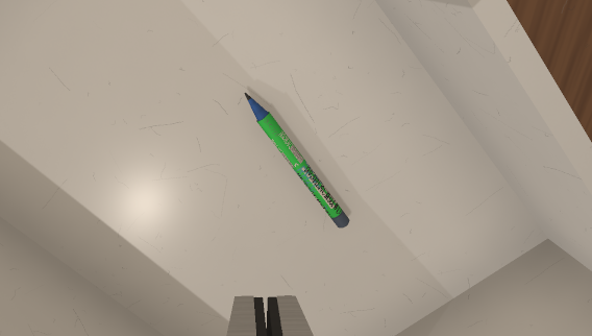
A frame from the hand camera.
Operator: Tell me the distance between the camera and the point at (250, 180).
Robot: The camera is 21 cm from the point at (250, 180).
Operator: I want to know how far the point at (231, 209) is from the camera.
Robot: Approximately 22 cm.
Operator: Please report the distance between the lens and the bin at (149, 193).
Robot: About 21 cm.
